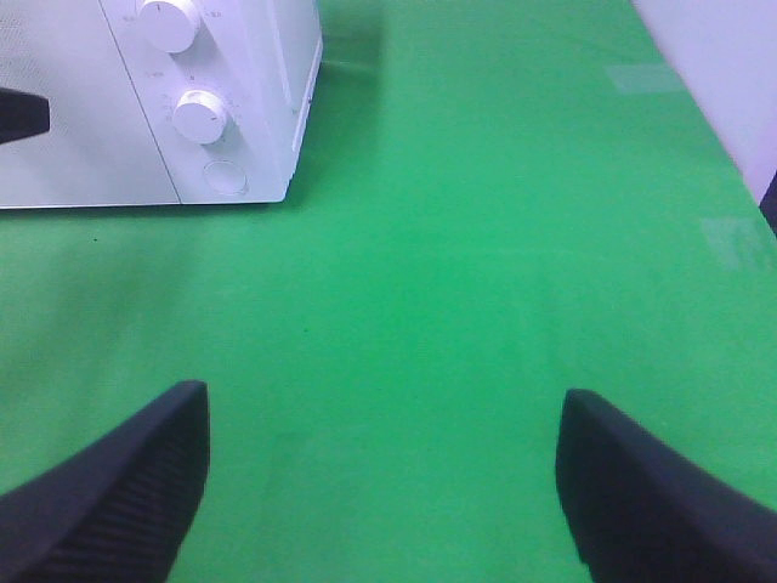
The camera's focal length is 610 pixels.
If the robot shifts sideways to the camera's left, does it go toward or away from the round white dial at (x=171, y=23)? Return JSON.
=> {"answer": "toward"}
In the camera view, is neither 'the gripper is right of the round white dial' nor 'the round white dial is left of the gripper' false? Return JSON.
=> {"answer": "yes"}
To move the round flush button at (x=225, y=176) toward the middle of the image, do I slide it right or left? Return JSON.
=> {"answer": "right"}
